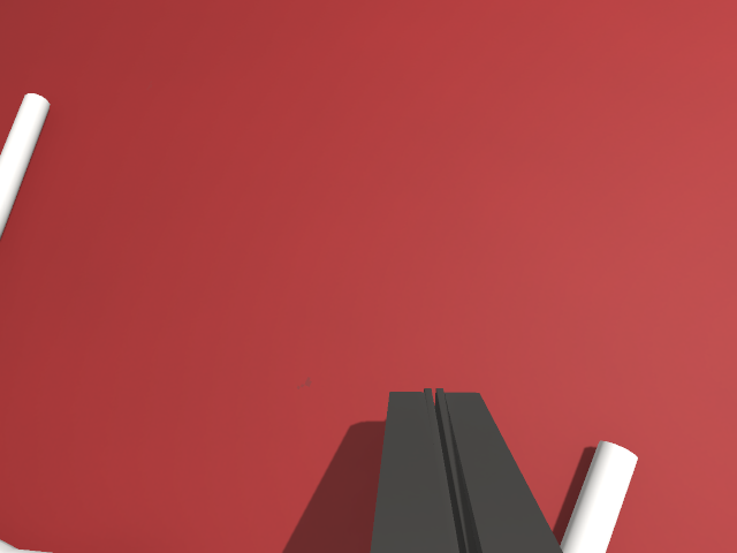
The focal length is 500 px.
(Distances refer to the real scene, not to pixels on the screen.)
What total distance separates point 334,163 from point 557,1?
3.30 inches

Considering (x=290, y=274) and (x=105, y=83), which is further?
(x=105, y=83)

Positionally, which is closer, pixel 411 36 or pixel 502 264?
pixel 502 264

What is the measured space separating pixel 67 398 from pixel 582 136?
0.138 meters

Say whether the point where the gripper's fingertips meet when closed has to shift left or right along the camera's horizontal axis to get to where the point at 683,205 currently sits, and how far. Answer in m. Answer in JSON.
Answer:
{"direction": "right", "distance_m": 0.060}

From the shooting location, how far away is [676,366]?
0.329 feet

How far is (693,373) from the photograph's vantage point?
3.91 inches

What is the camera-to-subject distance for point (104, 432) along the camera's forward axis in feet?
0.360

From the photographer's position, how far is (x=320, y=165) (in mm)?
134

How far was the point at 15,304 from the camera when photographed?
0.127m

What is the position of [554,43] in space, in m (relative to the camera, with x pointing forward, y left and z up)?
(0.141, -0.052, 0.066)

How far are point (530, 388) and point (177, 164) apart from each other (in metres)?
0.109

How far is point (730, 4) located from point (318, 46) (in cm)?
11.7

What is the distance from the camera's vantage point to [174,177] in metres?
0.138

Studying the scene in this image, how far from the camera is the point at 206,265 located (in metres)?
0.125

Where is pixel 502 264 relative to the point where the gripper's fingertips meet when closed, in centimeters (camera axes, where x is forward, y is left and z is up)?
(2.2, -1.9, 2.8)

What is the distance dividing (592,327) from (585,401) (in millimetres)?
16

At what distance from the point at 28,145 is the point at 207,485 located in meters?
0.112

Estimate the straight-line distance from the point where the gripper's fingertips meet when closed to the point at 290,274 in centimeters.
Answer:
4.9

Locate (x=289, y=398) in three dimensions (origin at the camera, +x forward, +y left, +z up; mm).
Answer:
(108, 17, -26)

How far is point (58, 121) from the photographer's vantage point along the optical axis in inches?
6.06

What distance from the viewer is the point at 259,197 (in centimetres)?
13.2

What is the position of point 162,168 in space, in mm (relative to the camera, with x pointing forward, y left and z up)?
(140, 57, 30)
